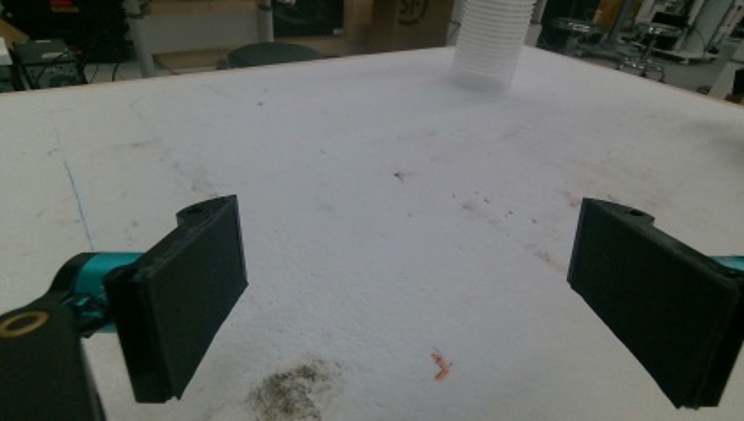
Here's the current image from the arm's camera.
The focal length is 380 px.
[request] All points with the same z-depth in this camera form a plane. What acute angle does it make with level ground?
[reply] 55 deg
